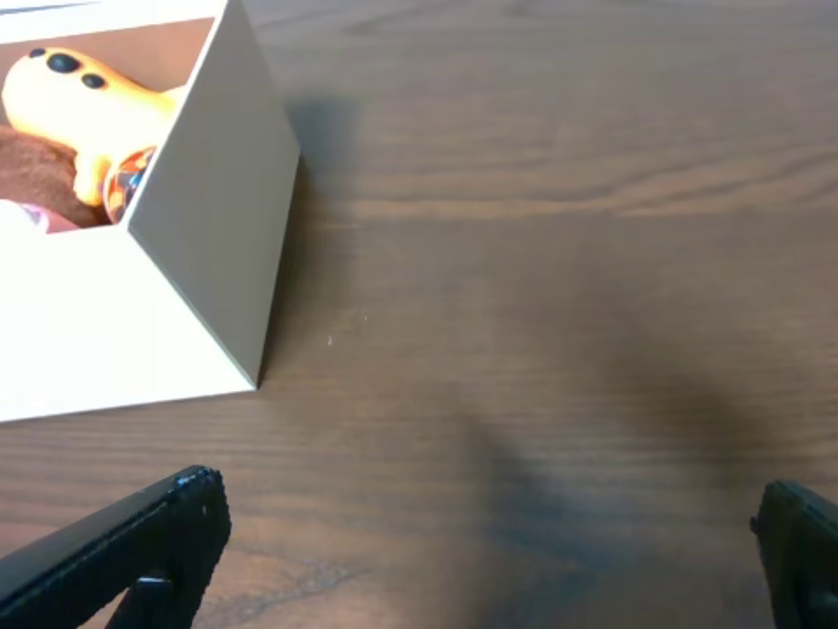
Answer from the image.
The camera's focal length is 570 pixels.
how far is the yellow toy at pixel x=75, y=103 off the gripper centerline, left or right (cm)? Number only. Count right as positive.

-20.5

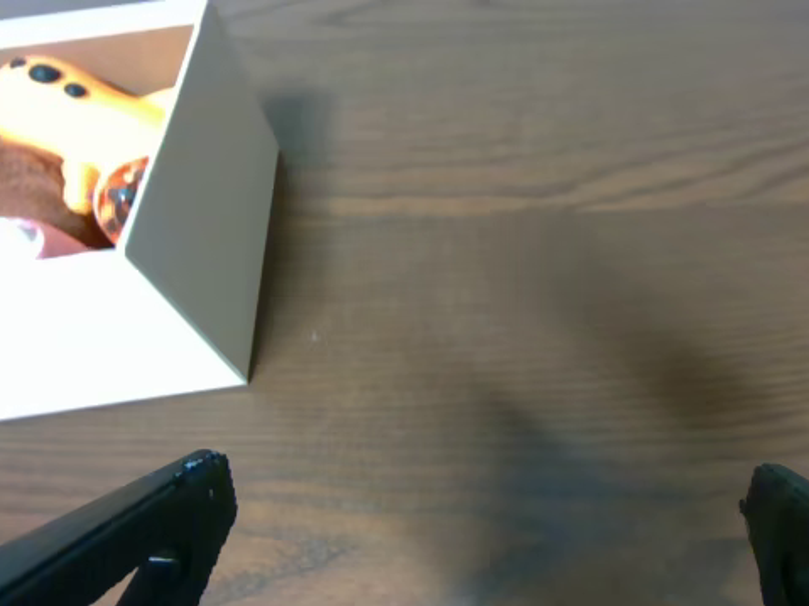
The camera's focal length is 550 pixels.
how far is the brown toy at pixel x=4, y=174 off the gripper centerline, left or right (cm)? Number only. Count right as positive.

-22.9

